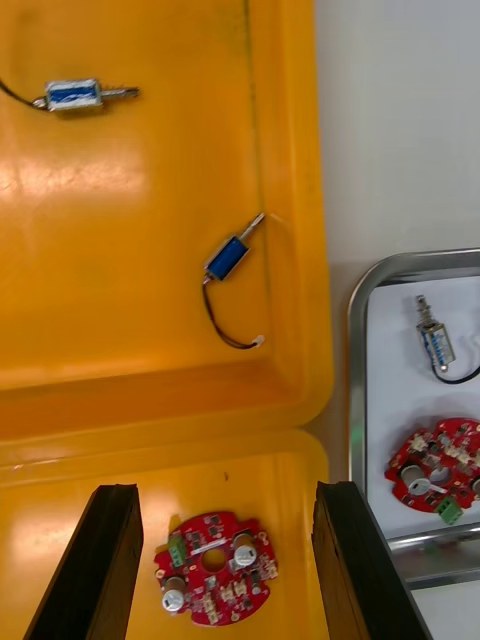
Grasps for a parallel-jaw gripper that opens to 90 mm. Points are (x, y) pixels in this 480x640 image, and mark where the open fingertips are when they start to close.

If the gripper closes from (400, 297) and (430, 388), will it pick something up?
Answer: No

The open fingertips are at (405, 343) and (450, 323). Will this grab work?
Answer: Yes

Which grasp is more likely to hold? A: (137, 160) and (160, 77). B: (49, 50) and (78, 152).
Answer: B

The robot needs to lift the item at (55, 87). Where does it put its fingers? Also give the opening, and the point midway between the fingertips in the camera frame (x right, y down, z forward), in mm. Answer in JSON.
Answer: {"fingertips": [[90, 65], [101, 130]], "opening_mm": 37, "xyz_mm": [-82, -128, 236]}

